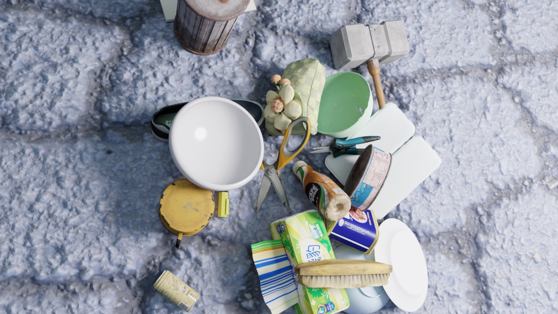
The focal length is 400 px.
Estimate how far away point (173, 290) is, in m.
0.715
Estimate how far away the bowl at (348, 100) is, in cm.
86.8
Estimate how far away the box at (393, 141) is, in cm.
88.1
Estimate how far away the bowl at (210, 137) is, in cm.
73.7
